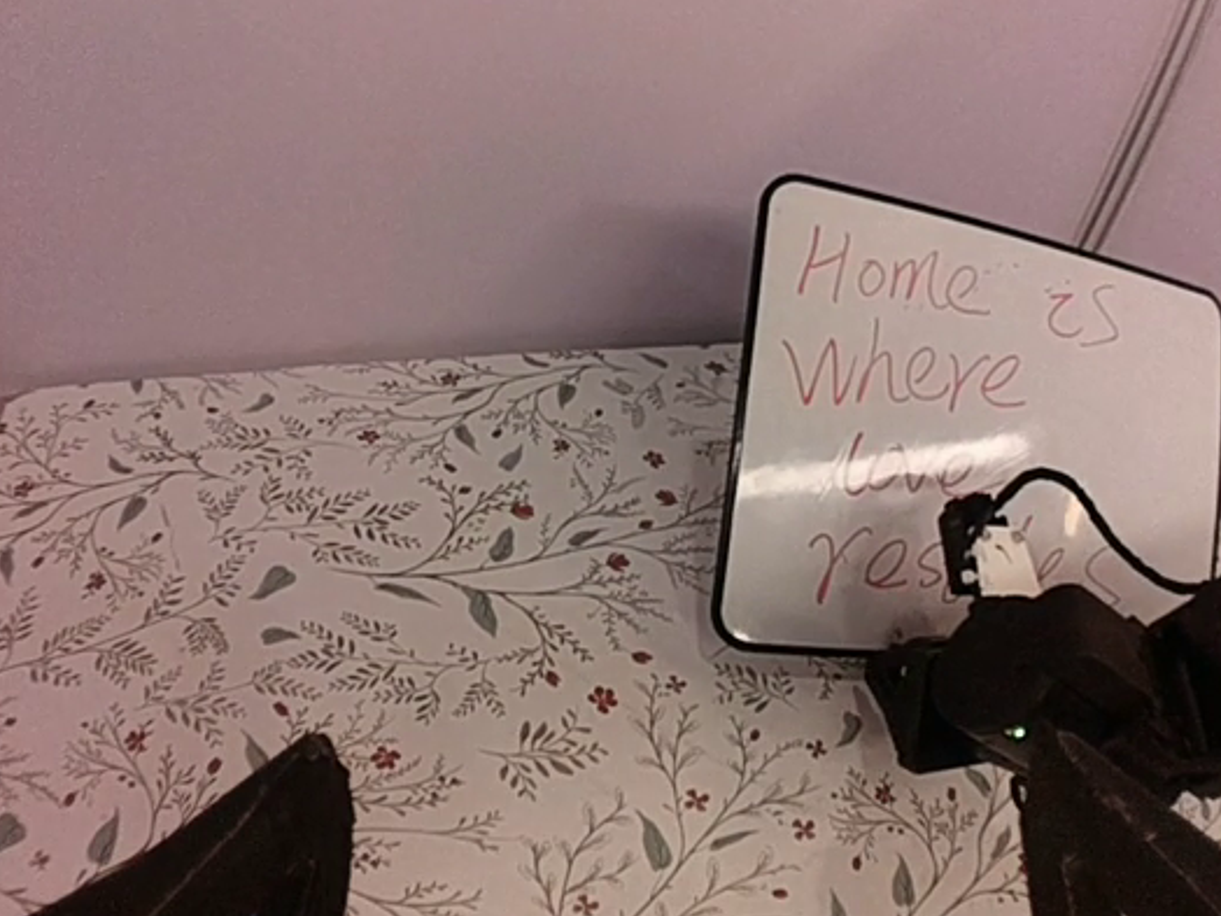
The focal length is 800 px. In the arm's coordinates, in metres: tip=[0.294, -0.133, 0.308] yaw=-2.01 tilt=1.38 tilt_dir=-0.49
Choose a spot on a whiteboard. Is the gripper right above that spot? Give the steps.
Whiteboard: pixel (933, 350)
Going straight down, the gripper lands: below the picture
Gap right in the picture ≈ 0.201 m
Gap up in the picture ≈ 0.372 m
Picture right, in the arm's axes = (cos(yaw), sin(yaw)) = (cos(-2.01), sin(-2.01)) = (-0.425, -0.905)
Picture up, in the arm's axes = (-sin(yaw), cos(yaw)) = (0.905, -0.425)
Move = gap right × picture right + gap up × picture up = 0.201 × (-0.425, -0.905) + 0.372 × (0.905, -0.425) = (0.251, -0.340) m
New position = tip + move = (0.294, -0.133) + (0.251, -0.340) = (0.545, -0.473) m
Length of the move = √(0.251² + (-0.340)²) = 0.423 m
Lined up (within 0.02 m)? 0.423 ≥ 0.02, so no
